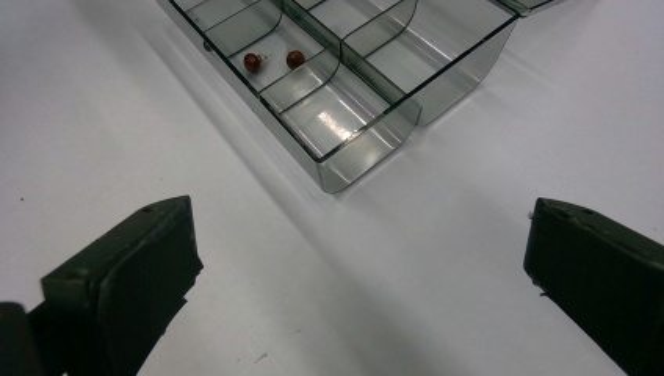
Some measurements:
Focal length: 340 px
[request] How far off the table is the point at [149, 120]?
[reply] 0 mm.
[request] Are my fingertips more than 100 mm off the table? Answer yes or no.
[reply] No.
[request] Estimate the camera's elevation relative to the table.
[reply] 162 mm.
